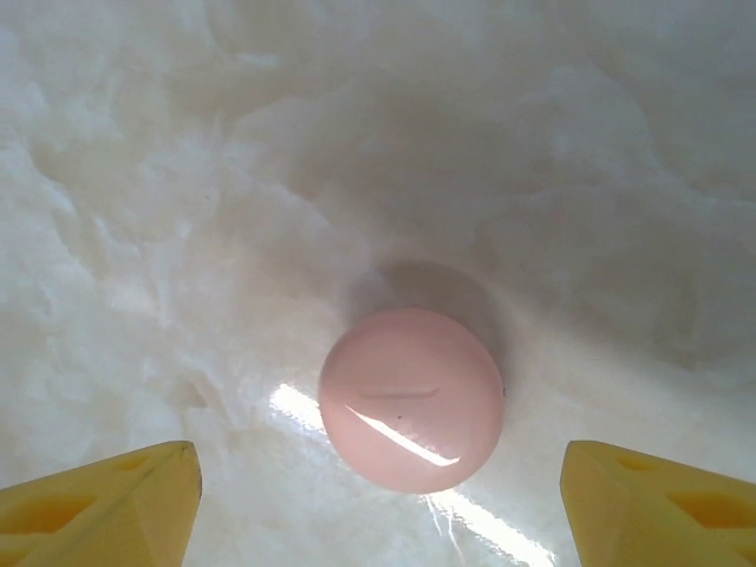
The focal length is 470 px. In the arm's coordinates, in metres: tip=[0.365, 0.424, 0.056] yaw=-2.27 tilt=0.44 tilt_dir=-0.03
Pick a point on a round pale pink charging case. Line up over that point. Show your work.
Round pale pink charging case: pixel (414, 392)
Spot straight below the gripper: (407, 418)
Offset right in the picture ~ 0.001 m
Offset up in the picture ~ 0.006 m
Picture right, in the arm's axes = (cos(yaw), sin(yaw)) = (cos(-2.27), sin(-2.27)) = (-0.644, -0.765)
Picture up, in the arm's axes = (-sin(yaw), cos(yaw)) = (0.765, -0.644)
Move = offset right * picture right + offset up * picture up = 0.001 * (-0.644, -0.765) + 0.006 * (0.765, -0.644) = (0.004, -0.005) m
Goal = tip + move = (0.365, 0.424) + (0.004, -0.005) = (0.369, 0.419) m
Length of the move = sqrt(0.004**2 + (-0.005)**2) = 0.006 m
Lined up before moving (within 0.02 m)? 0.006 < 0.02, so yes
